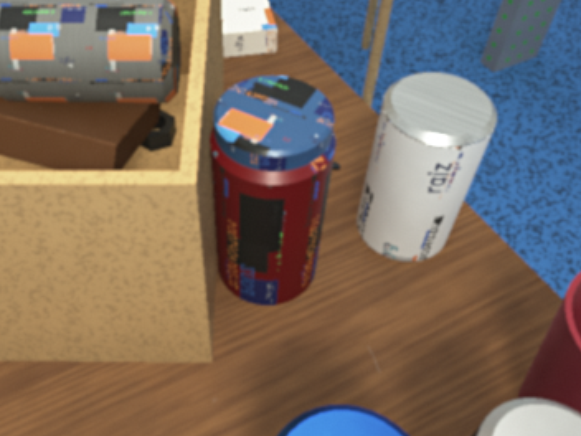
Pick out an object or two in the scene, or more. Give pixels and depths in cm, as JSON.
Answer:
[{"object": "jar", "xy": [269, 185], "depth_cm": 30.9}]

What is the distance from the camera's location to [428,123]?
35.2cm

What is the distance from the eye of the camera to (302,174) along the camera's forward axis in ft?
1.023

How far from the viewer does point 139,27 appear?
0.349 metres

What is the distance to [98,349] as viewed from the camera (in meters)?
0.362

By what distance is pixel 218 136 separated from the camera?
30.9 centimetres

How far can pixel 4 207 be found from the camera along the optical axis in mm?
254

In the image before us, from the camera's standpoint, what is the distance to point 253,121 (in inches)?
12.16

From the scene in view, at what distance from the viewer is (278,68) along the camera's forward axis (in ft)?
1.886
